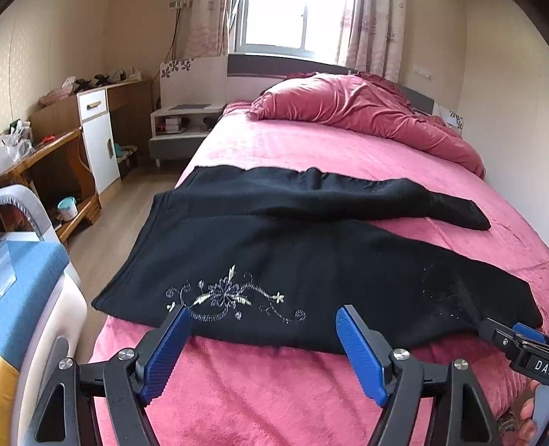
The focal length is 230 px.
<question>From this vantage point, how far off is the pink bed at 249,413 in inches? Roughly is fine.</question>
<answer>Somewhere near 6 in.</answer>
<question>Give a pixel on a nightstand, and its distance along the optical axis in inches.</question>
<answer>182,128, 60 in</answer>
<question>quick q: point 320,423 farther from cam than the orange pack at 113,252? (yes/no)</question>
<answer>I can't see the orange pack here.</answer>
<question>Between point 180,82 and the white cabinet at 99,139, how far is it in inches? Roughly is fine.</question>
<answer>The distance is about 32 in.</answer>
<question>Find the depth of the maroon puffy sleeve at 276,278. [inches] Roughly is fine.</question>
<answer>I can't tell, because I don't see any maroon puffy sleeve.</answer>
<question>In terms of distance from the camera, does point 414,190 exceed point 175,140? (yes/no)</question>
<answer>no</answer>
